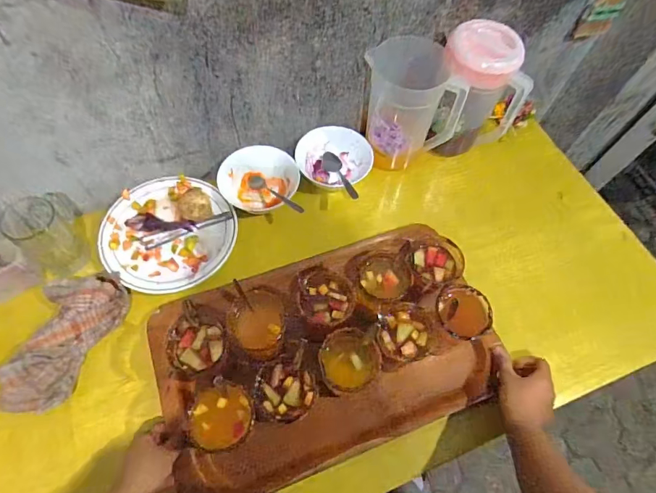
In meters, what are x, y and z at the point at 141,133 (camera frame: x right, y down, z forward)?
(-0.298, -0.180, 0.666)

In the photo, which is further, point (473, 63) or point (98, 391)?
point (473, 63)

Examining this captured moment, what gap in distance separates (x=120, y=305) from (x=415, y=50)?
2.073ft

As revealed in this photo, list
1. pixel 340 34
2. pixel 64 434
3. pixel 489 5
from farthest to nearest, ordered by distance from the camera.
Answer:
1. pixel 489 5
2. pixel 340 34
3. pixel 64 434

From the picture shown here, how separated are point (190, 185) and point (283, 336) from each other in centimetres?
36.3

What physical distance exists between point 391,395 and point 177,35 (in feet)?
1.923

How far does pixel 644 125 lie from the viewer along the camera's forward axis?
43.18 inches

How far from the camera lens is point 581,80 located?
1.009 meters

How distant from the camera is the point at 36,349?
0.594 meters

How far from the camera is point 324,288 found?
583 mm

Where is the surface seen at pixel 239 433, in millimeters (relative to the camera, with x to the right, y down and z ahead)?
(-103, 216, 483)

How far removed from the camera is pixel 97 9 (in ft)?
1.608

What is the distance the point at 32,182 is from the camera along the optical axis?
0.665 m

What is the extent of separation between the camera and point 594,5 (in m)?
0.817

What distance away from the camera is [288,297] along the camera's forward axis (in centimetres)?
55.6

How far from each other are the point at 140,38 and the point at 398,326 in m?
0.508

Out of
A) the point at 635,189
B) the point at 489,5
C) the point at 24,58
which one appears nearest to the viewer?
the point at 24,58

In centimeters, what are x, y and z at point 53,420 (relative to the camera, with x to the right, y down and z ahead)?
(-38.5, 24.4, 58.4)

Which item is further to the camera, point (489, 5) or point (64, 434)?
point (489, 5)

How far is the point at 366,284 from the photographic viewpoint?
59.4 cm

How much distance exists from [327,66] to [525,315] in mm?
547

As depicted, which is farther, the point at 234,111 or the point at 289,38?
the point at 234,111

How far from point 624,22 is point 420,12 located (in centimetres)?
51.8
